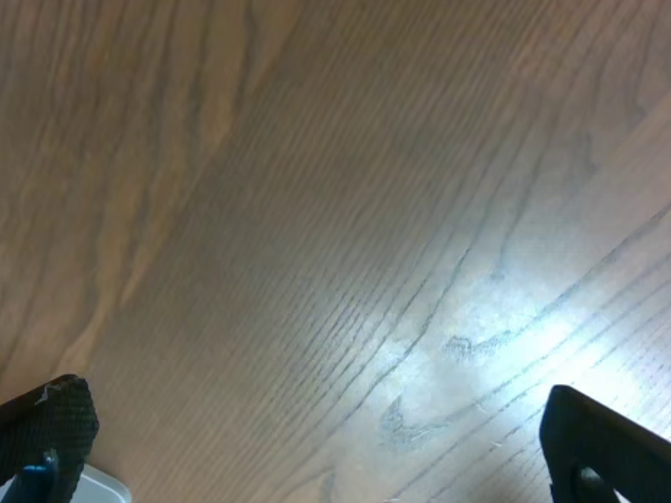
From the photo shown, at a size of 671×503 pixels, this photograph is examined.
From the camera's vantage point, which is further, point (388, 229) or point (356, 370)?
point (356, 370)

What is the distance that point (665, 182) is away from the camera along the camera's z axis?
266mm

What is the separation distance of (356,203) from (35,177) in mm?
189

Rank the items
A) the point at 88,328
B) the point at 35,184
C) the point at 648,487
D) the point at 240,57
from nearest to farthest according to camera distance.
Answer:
the point at 648,487 < the point at 240,57 < the point at 35,184 < the point at 88,328

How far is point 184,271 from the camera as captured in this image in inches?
11.14

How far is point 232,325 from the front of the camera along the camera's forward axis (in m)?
0.295

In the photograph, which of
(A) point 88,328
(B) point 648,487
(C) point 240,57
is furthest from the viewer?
(A) point 88,328

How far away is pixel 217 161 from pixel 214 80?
4.3 centimetres

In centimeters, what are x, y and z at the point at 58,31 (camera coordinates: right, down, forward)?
(-14.8, -11.8, 24.0)

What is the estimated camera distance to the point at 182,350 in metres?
0.301

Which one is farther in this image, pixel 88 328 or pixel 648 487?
pixel 88 328

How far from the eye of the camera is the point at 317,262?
0.921 ft

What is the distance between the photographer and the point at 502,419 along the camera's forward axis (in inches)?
12.39

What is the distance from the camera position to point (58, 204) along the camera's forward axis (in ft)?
0.887

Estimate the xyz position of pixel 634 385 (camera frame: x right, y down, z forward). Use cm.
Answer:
(18.9, 8.5, 30.6)

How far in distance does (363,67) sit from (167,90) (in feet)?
0.351

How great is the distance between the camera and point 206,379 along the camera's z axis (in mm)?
308

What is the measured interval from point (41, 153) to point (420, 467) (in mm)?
315

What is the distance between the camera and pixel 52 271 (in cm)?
28.4

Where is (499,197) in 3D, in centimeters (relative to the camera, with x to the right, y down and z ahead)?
(9.2, -3.1, 26.8)

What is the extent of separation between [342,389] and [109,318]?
15.8 centimetres

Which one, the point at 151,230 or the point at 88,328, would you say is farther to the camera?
the point at 88,328

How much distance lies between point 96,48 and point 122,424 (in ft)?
0.799
